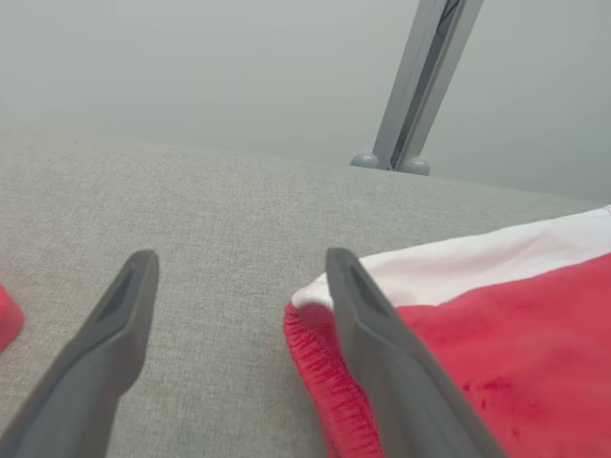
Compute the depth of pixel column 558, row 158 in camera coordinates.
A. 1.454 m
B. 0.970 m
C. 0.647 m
C.
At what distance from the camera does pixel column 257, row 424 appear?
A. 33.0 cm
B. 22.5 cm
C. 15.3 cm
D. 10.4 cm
C.
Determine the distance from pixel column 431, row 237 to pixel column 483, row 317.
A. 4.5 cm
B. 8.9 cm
B.
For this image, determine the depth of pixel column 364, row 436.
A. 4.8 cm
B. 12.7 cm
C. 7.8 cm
B.
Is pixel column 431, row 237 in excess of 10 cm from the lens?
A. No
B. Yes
B.
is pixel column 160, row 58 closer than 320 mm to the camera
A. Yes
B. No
B.
